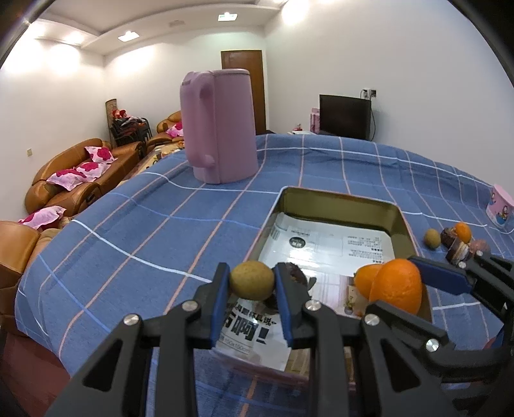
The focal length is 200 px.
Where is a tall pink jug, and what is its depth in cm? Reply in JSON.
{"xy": [217, 105], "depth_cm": 28.4}
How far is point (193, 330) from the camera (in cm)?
6.7
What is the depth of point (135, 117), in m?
2.910
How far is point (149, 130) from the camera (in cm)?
336.3
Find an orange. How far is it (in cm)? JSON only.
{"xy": [365, 275], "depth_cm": 14.2}
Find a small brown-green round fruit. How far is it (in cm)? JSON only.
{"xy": [252, 281], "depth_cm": 10.4}
